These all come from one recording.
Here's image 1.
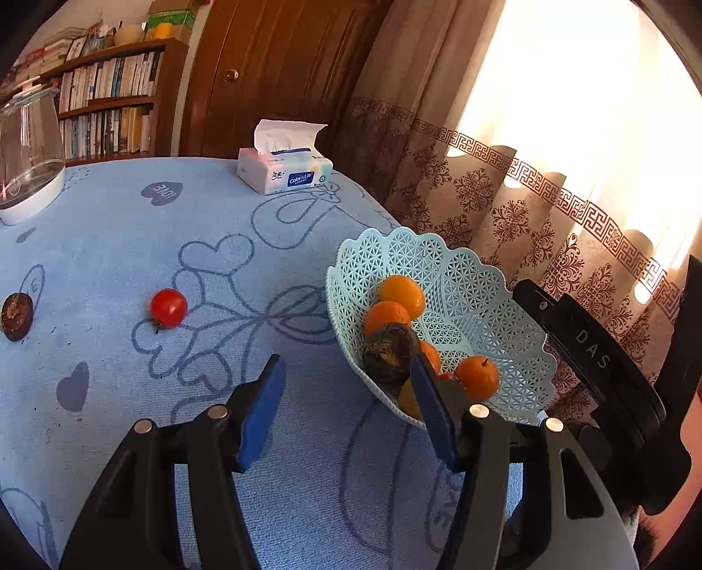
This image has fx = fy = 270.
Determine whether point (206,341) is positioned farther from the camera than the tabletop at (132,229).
Nope.
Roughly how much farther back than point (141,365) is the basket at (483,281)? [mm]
Approx. 136mm.
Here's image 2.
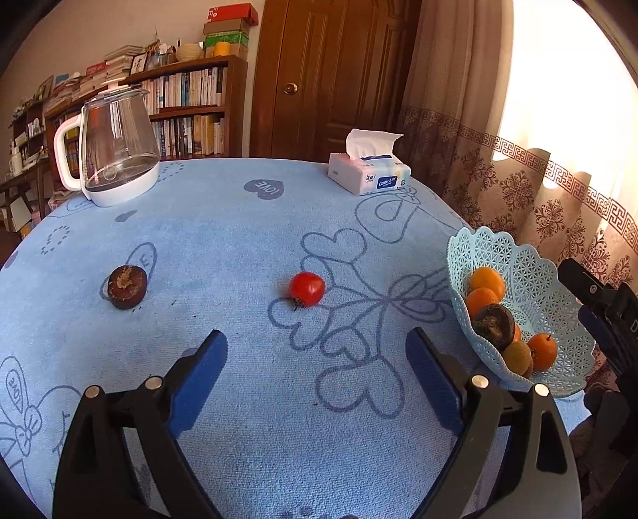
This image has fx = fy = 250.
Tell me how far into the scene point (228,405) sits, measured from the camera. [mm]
Approx. 127mm.
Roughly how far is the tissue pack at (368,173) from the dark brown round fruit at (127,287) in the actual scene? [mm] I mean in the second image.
Approx. 354mm.
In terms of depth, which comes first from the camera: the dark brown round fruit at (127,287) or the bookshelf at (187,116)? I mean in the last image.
The dark brown round fruit.
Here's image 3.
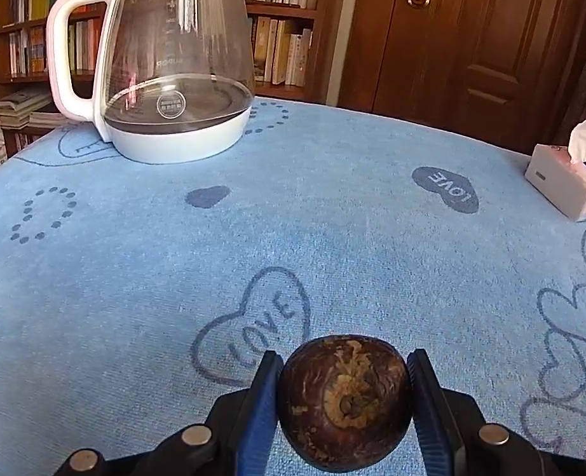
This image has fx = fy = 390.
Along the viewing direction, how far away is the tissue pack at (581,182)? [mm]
Approx. 310mm.
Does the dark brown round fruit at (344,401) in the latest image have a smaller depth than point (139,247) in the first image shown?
Yep.
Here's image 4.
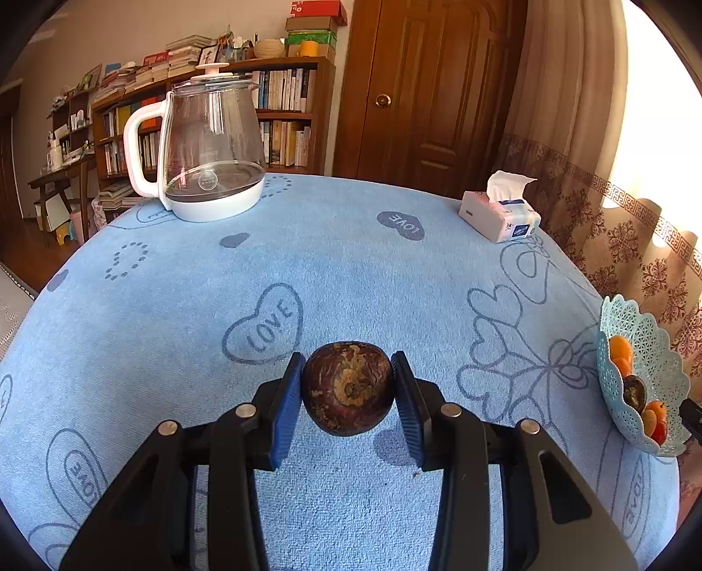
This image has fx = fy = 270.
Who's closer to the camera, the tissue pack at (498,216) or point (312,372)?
Point (312,372).
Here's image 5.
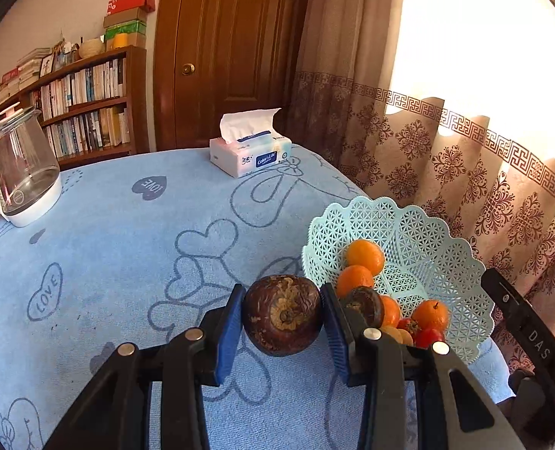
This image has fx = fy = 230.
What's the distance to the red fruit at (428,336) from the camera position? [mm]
Approx. 148mm.
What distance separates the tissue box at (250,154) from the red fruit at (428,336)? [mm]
Approx. 350mm.
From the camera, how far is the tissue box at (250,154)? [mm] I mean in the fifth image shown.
Approx. 372mm.
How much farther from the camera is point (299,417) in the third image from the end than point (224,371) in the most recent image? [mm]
31mm.
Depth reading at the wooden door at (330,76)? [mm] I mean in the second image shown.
Approx. 1020mm.
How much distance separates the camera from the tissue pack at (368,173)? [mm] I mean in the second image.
Approx. 363mm.
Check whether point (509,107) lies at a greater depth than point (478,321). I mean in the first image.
Yep.
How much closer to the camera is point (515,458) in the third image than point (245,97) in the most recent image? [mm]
1129mm.
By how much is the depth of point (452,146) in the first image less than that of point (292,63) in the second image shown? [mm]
320mm.
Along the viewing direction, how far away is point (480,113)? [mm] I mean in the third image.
Approx. 1204mm.
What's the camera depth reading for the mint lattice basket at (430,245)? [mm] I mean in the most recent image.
Approx. 250mm.
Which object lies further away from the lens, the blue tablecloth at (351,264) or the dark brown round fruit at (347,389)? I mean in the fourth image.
The blue tablecloth.
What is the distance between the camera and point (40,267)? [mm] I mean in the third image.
Approx. 211mm.
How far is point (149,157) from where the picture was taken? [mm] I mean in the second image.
Approx. 309mm.
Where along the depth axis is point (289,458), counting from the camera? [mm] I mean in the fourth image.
Approx. 127mm.
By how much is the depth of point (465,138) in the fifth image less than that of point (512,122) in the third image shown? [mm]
739mm.
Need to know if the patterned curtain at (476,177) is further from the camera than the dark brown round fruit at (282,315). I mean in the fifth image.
Yep.
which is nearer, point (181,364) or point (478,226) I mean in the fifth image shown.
Point (181,364).
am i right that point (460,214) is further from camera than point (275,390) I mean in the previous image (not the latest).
Yep.
